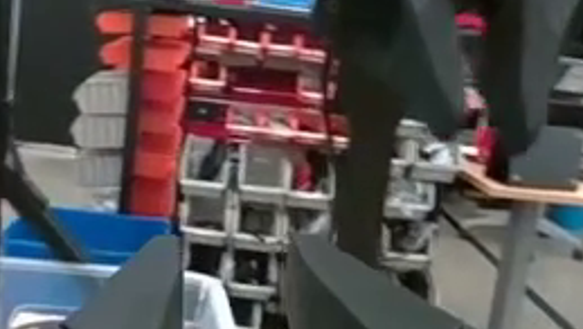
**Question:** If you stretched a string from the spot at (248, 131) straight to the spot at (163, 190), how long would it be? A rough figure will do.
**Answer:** 58 cm

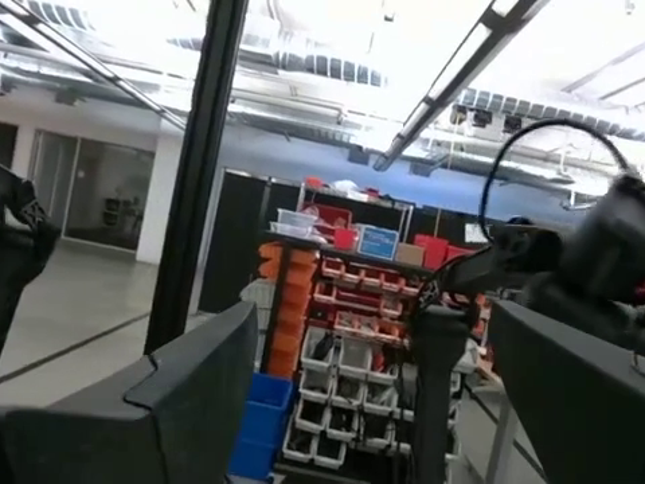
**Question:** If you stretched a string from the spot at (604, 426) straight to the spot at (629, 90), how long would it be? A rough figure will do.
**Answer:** 467 cm

